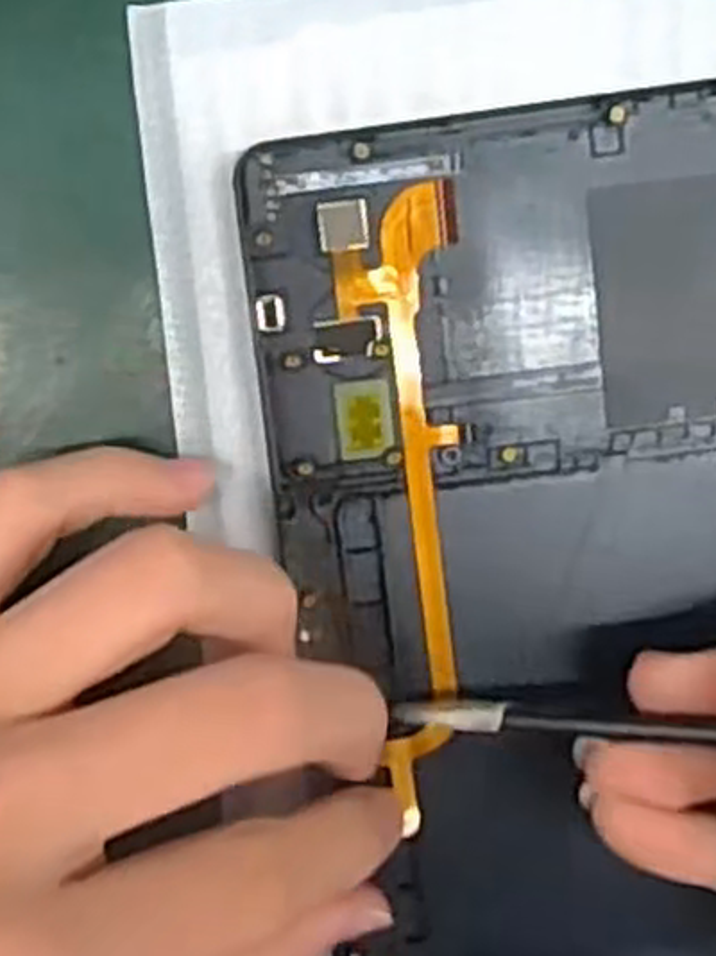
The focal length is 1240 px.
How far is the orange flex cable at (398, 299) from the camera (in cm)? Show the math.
Edges: (393, 196), (406, 833)
Actual size ≈ 12.3 cm
Apparent size = √((406 − 393)² + (833 − 196)²) = 637 px
Depth = focal length × actual size ÷ apparent size = 1240 × 12.3 ÷ 637 = 23.9 cm
